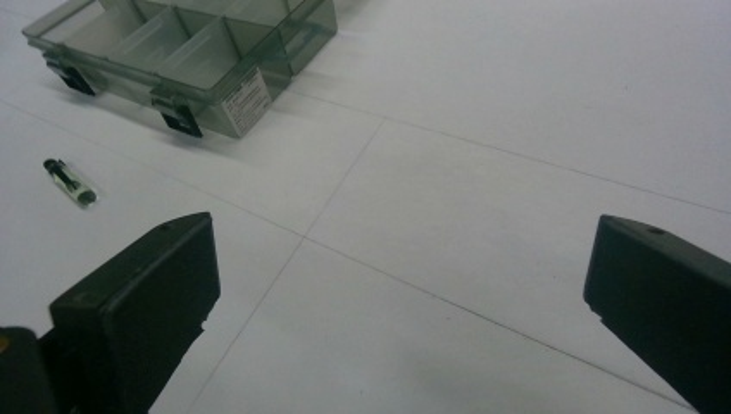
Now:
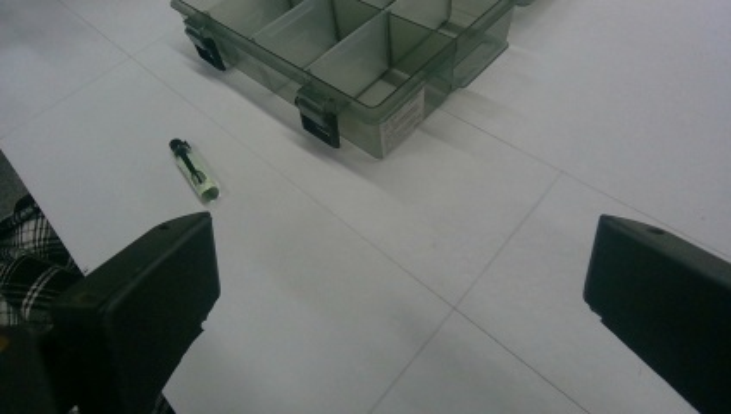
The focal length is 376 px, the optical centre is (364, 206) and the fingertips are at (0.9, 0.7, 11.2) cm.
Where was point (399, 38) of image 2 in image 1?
[242, 39]
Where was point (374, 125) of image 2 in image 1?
[216, 105]
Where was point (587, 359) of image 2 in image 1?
[409, 248]
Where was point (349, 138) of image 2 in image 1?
[209, 127]
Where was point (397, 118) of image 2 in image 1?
[240, 98]
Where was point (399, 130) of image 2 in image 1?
[247, 110]
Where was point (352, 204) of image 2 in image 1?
[217, 179]
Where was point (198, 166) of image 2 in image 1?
[74, 178]
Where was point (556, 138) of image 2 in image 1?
[380, 94]
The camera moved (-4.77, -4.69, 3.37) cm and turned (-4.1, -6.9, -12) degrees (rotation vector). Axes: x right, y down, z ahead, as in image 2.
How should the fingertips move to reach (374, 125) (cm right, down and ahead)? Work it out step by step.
Same point in image 1: (216, 105)
Lens distortion: small
Without the rotation = (216, 105) rotated by (4.1, 6.9, 12) degrees = (289, 56)
Parallax in x = 289 − 374 = -85 px
Pixels from centre = 289 − 364 = -75 px
Depth = (focal length × move right − pixels from centre × move ahead) / parallax = (376 × (-4.77) − (-75) × 3.37) / (-85) = (-1793.52 − (-252.75)) / (-85) = -1540.77 / (-85) = 18.1 cm
Right of the camera = (x − centre x) × depth / focal length = (374 − 364) × 18.1 / 376 = 0.5 cm
Down from the camera = (y − centre y) × depth / focal length = (125 − 206) × 18.1 / 376 = -3.9 cm
From the fingertips = (right, down, depth) − fingertips = (0.5, -3.9, 18.1) − (0.9, 0.7, 11.2) = (-0.4, -4.6, 6.9) cm
Between the fingers? no
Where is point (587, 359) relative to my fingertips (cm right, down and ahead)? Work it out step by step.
Same point in image 1: (409, 248)
Lens distortion: small
Without the rotation = (409, 248) rotated by (4.1, 6.9, 12) degrees = (448, 235)
Parallax in x = 448 − 587 = -139 px
Pixels from centre = 448 − 364 = 84 px
Depth = (focal length × move right − pixels from centre × move ahead) / parallax = (376 × (-4.77) − 84 × 3.37) / (-139) = (-1793.52 − 283.08) / (-139) = -2076.6 / (-139) = 14.9 cm
Right of the camera = (x − centre x) × depth / focal length = (587 − 364) × 14.9 / 376 = 8.8 cm
Down from the camera = (y − centre y) × depth / focal length = (359 − 206) × 14.9 / 376 = 6.1 cm
From the fingertips = (right, down, depth) − fingertips = (8.8, 6.1, 14.9) − (0.9, 0.7, 11.2) = (7.9, 5.4, 3.7) cm
Between the fingers? no
